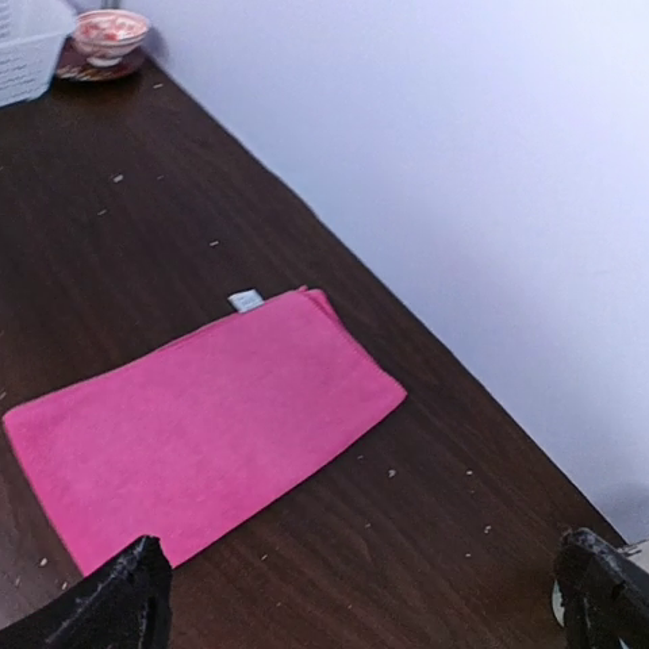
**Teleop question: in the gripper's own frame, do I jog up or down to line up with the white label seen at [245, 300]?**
In the tool frame, the vertical direction toward the white label seen at [245, 300] is down.

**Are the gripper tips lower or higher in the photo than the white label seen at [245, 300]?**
In the photo, the gripper tips appear lower than the white label seen at [245, 300].

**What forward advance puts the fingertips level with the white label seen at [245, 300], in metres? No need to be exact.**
Along the gripper's pointing direction, the white label seen at [245, 300] lies ahead of the fingertips by 0.33 m.

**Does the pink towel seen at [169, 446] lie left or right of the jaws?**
For alignment with the pink towel seen at [169, 446], the direction of travel is left.

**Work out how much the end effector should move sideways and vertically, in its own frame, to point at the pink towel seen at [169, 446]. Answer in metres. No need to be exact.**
To line the gripper up with the pink towel seen at [169, 446] in its own frame, it should move 0.14 m left and 0.12 m down.

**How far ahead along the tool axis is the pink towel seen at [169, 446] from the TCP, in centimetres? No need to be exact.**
To be level with the pink towel seen at [169, 446], the gripper must still advance 18 cm.

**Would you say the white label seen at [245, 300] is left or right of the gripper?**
Aligning the TCP with the white label seen at [245, 300] requires a shift to the left.

